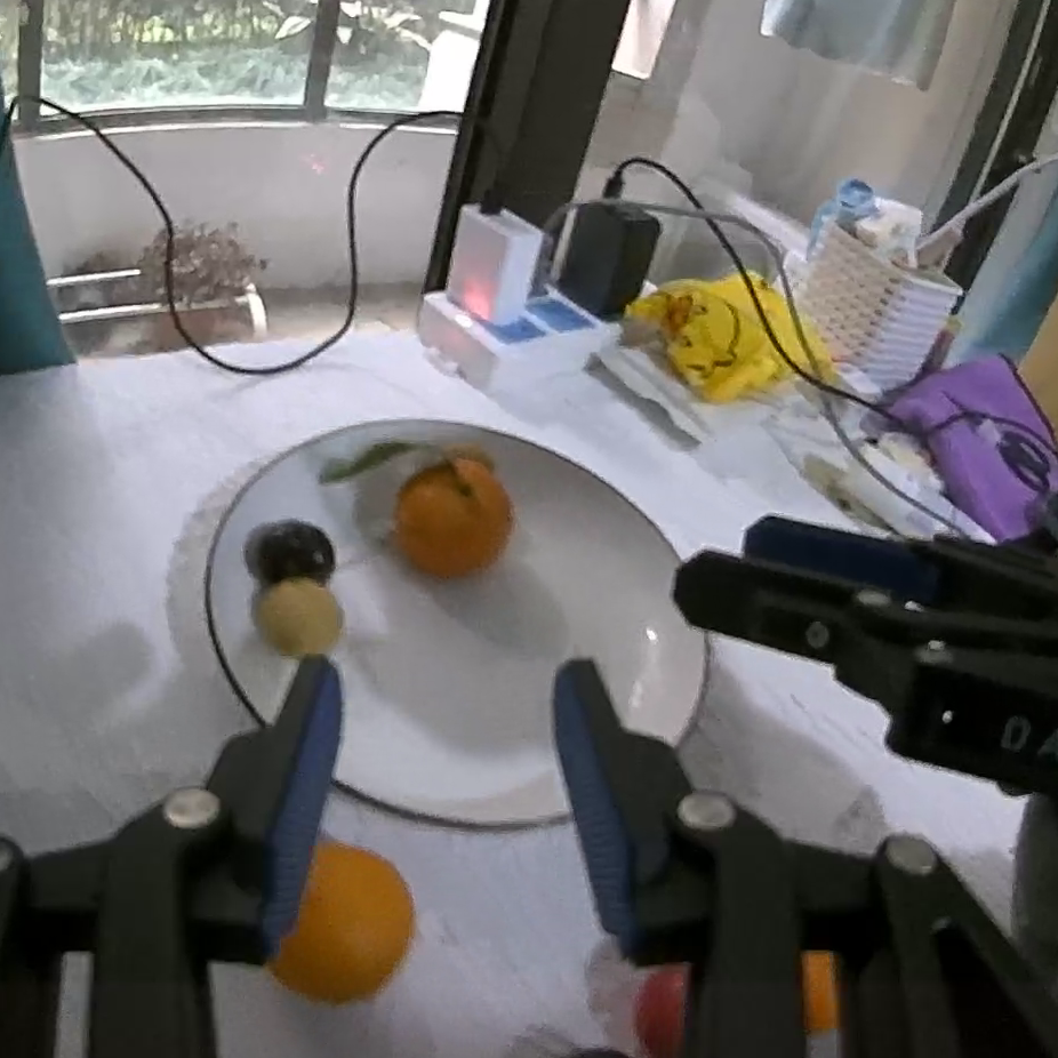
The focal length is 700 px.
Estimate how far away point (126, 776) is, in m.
0.186
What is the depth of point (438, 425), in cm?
29.5
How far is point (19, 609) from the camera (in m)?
0.217
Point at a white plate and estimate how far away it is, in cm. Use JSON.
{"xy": [448, 666], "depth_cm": 23.9}
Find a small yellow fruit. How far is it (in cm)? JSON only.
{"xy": [296, 615], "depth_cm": 21.7}
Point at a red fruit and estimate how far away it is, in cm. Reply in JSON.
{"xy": [664, 992], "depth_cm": 15.0}
